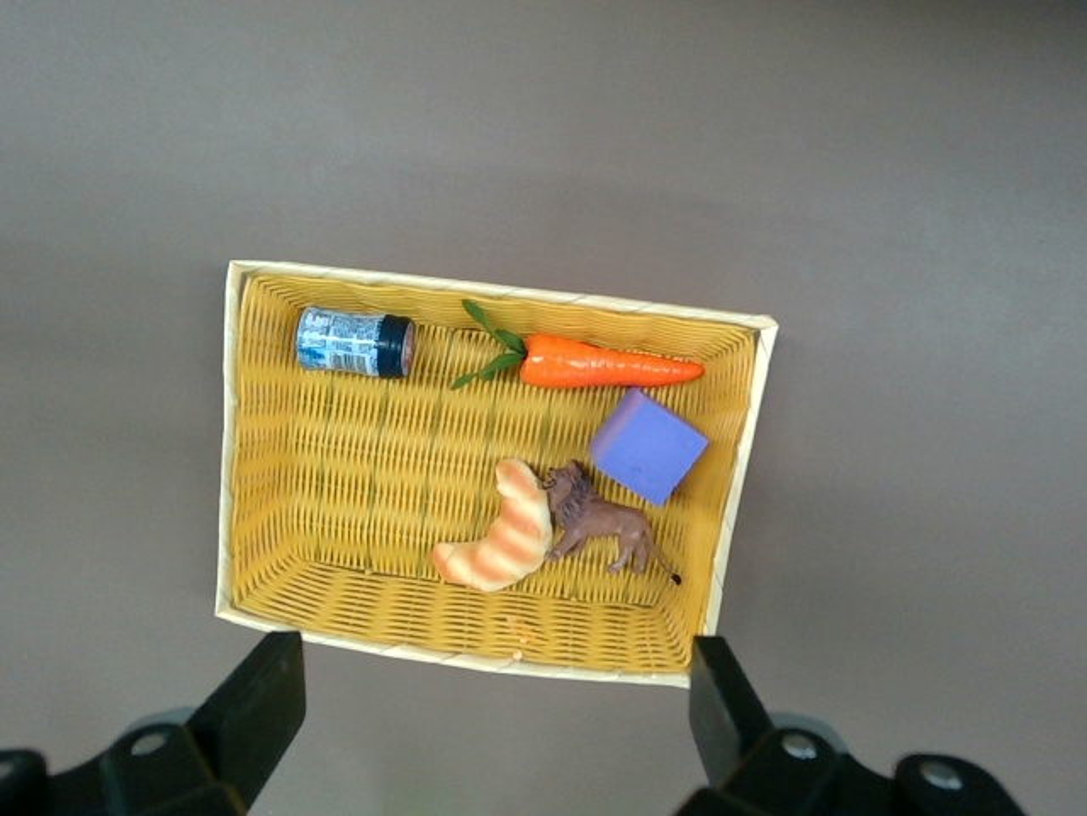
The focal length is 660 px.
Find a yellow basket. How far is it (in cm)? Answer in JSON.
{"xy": [352, 471], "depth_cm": 54.8}
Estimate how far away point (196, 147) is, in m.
0.509
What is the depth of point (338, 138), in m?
0.505
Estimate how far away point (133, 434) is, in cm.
55.1
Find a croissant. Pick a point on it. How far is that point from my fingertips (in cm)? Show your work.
Where the fingertips would meet: pixel (504, 650), depth ≈ 16.4 cm
Croissant: pixel (493, 561), depth ≈ 52.3 cm
Forward = object depth − fingertip depth = 52.3 − 16.4 = 35.9 cm
Right of the fingertips ≈ -3.2 cm
Down from the fingertips ≈ 6.0 cm
Total distance = √(forward² + right² + down²) = √(35.9² + (-3.2)² + 6.0²) = 36.5 cm
